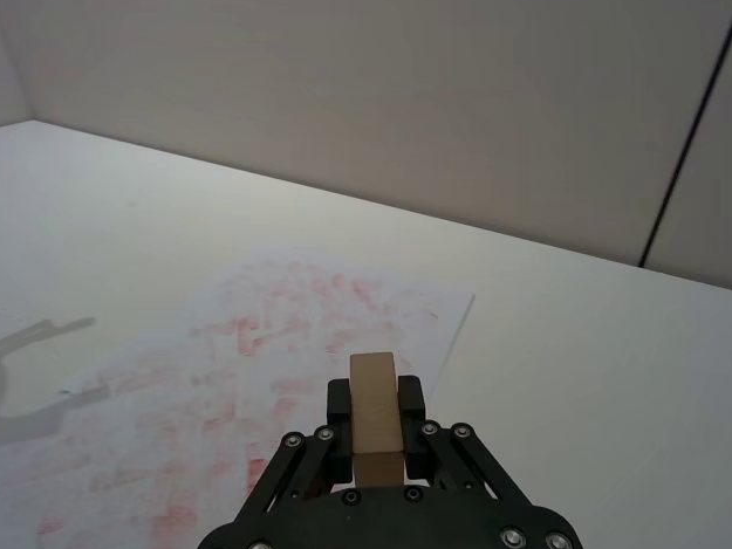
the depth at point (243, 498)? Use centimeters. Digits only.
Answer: 23.2
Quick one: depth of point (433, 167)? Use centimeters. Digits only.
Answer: 46.0
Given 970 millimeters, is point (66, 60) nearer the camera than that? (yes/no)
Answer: yes
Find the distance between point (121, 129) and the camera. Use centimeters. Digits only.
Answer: 67.9
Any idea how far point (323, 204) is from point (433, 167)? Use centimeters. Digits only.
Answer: 12.7
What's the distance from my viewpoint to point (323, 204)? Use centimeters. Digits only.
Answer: 50.8
